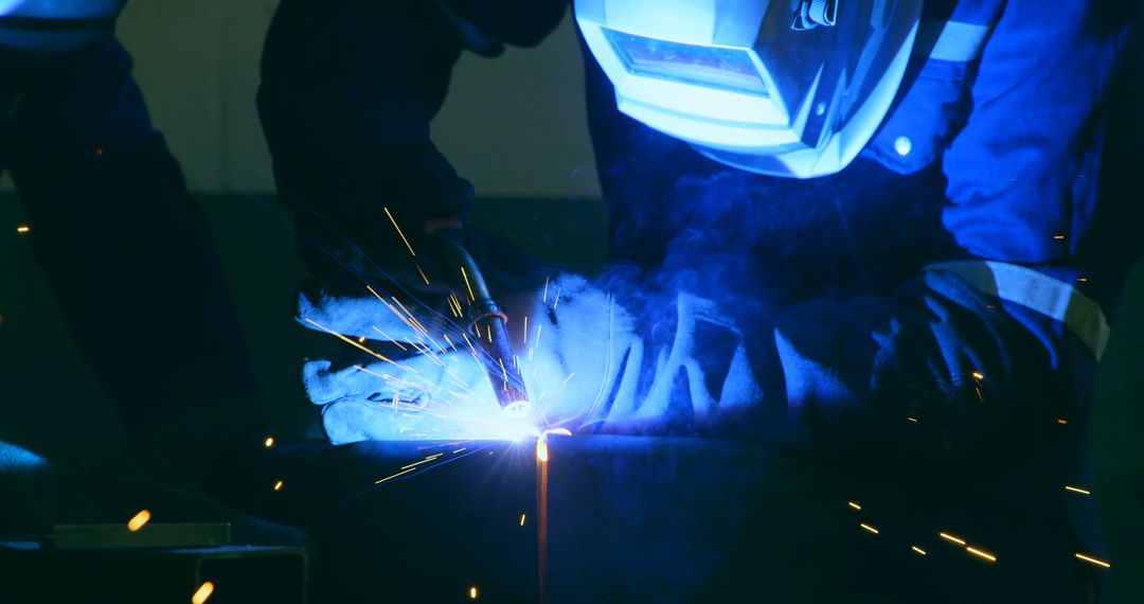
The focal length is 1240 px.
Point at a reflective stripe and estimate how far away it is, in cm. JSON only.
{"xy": [1037, 298], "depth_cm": 84.5}
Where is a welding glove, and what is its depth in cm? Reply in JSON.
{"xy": [553, 369], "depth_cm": 83.3}
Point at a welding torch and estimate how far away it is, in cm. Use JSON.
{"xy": [486, 325], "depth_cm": 79.0}
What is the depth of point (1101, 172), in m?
0.883
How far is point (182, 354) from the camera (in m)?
0.924
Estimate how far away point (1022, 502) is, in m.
0.860
